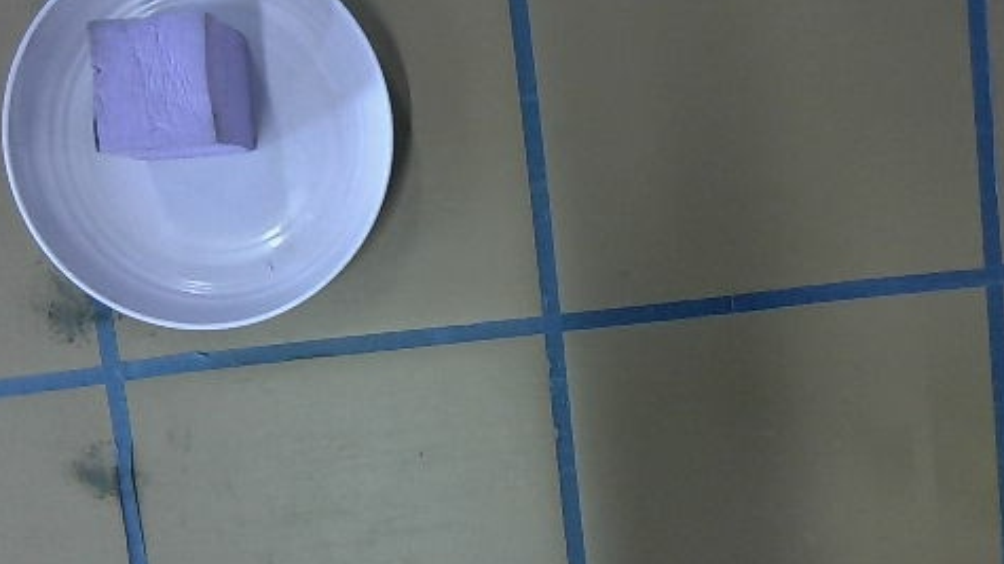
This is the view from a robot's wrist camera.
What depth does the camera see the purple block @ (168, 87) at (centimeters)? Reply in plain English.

From where the picture was taken, the purple block @ (168, 87) is about 45.2 cm away.

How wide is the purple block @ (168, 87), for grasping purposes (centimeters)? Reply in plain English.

Edge to edge, the purple block @ (168, 87) spans 8.1 cm.

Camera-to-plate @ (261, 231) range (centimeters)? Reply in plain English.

Looking through the camera, the plate @ (261, 231) is about 51.8 cm away.

